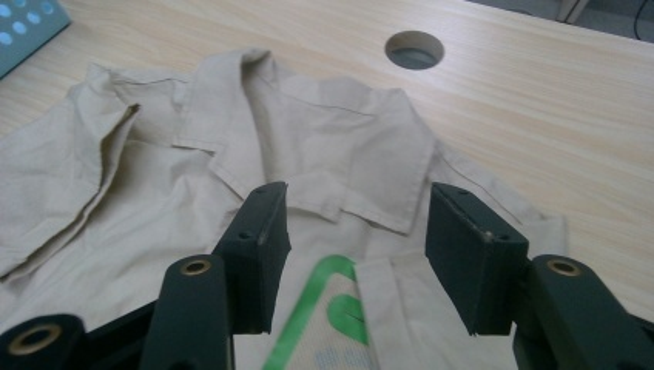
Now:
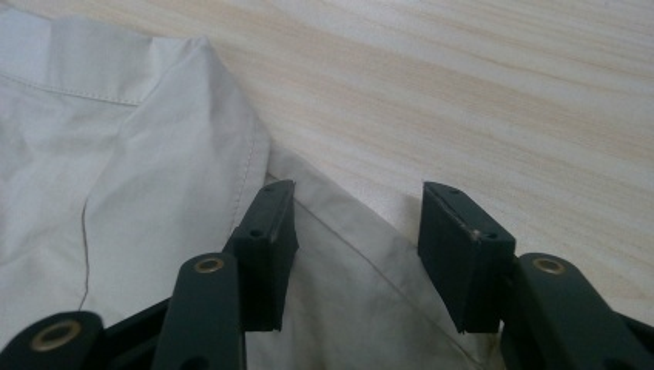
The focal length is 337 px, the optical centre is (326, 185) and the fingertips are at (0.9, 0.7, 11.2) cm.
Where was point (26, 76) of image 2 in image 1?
[310, 100]
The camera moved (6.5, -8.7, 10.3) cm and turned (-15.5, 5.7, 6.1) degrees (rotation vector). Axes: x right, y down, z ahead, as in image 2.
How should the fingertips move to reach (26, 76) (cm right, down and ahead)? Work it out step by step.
Same point in image 1: (310, 100)
Lens distortion: small
Without the rotation = (310, 100) rotated by (15.5, -5.7, -6.1) degrees = (257, -4)
Shift in x = 257 − 26 = 231 px
Pixels from centre = 257 − 326 = -69 px
Depth = (focal length × move right − pixels from centre × move ahead) / shift = (337 × 6.5 − (-69) × 10.3) / 231 = (2190.5 − (-710.7)) / 231 = 2901.2 / 231 = 12.6 cm
Right of the camera = (x − centre x) × depth / focal length = (26 − 326) × 12.6 / 337 = -11.2 cm
Down from the camera = (y − centre y) × depth / focal length = (76 − 185) × 12.6 / 337 = -4.1 cm
Offset = (right, down, depth) − fingertips = (-11.2, -4.1, 12.6) − (0.9, 0.7, 11.2) = (-12.1, -4.8, 1.4) cm
Between the fingers? no
